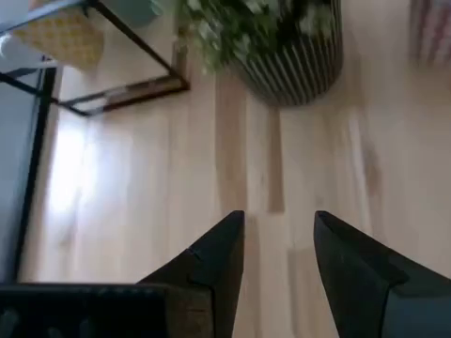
What about the striped pot seen at (289, 75), within 96 mm of the jaw tips? Reply YES or NO. -> NO
Along the gripper's axis, how far is the potted plant seen at (269, 38) ahead of the jaws (mm)? -> 158 mm
Give the two-axis move, ignoring depth, that centers the gripper on the potted plant seen at (269, 38). In mm, please. -> Left by 0 mm; up by 73 mm
